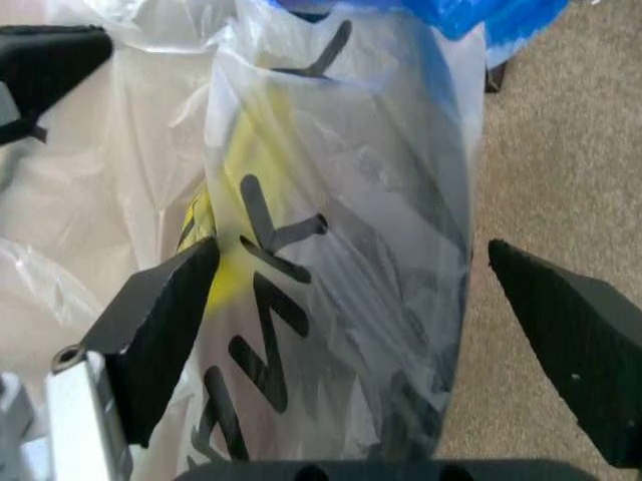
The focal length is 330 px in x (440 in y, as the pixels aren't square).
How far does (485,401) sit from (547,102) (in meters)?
0.232

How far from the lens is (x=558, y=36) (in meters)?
0.340

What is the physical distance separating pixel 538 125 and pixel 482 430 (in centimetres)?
22.9

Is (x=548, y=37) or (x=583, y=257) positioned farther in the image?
(x=548, y=37)

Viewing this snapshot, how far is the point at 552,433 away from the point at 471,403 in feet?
0.197

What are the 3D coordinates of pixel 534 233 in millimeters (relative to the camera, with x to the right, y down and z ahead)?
(202, -7, 304)

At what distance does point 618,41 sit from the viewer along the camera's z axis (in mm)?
317

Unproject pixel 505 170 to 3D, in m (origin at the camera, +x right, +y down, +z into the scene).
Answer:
(0.188, -0.056, 0.329)

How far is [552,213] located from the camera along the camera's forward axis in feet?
0.994

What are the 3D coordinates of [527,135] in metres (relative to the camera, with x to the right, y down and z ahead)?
(0.211, -0.082, 0.328)

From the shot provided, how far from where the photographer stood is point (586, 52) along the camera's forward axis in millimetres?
326

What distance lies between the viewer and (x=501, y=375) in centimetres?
28.7

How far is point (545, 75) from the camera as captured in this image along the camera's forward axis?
33.5cm

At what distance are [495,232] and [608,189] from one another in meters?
0.096

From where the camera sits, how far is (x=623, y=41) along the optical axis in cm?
31.6

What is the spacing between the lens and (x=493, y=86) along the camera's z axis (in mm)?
351

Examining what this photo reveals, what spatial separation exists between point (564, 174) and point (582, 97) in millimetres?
65

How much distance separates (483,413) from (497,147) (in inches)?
7.79

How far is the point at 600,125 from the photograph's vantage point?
30.6 cm
